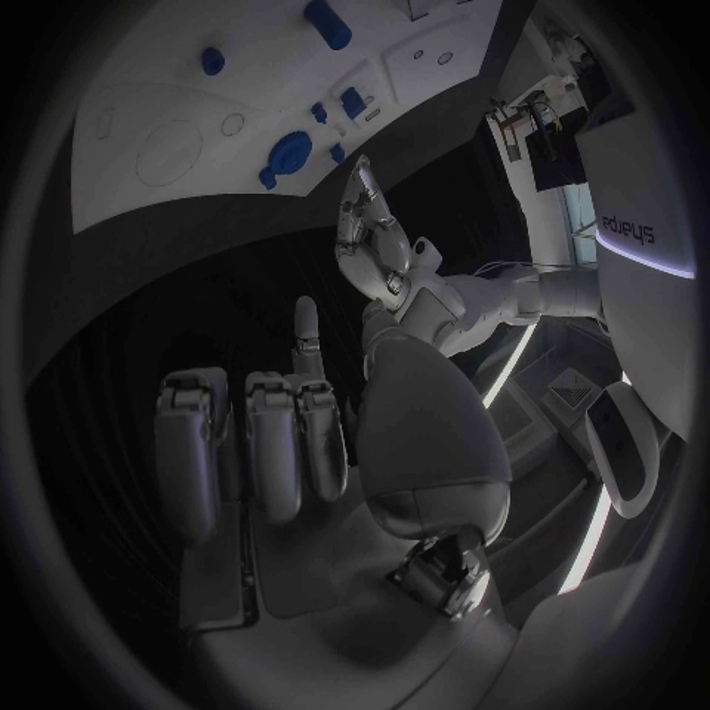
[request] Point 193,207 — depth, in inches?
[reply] 7 in
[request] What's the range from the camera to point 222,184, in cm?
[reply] 18 cm
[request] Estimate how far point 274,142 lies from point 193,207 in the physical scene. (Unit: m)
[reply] 0.12 m
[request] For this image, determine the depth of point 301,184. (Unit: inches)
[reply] 12 in
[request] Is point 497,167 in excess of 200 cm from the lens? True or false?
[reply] False
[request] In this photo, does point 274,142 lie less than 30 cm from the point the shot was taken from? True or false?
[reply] True
